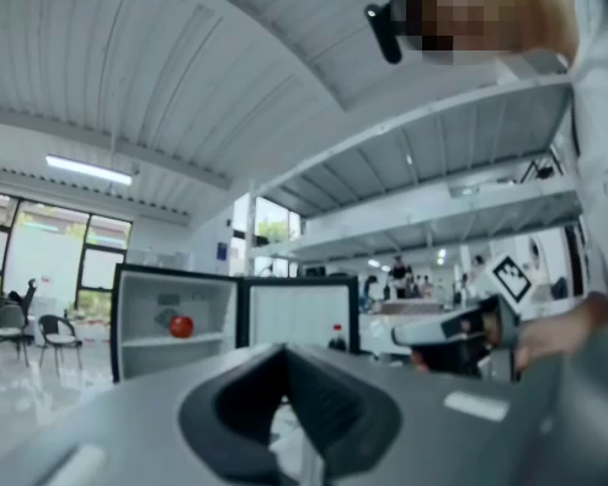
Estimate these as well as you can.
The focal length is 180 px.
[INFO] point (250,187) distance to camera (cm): 126.6
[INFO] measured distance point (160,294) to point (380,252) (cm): 122.4
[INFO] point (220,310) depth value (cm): 64.8
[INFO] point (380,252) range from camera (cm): 119.0
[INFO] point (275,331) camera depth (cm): 57.8
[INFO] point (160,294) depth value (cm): 56.6
